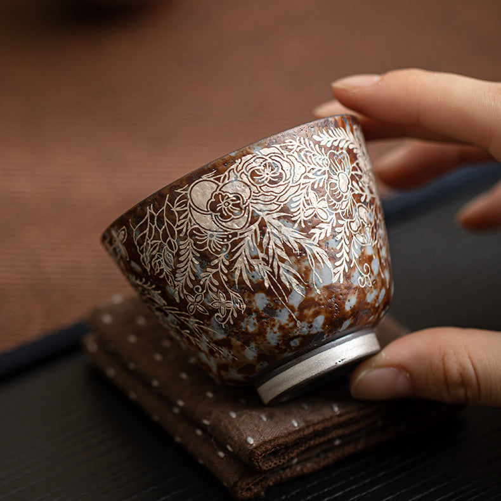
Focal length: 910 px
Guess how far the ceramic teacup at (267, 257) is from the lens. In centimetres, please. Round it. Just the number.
22
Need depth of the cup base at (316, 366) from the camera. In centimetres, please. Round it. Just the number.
23
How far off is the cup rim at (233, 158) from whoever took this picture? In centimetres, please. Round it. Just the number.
22
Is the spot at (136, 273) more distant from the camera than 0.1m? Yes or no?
Yes
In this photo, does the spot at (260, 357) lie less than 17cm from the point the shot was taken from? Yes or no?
No
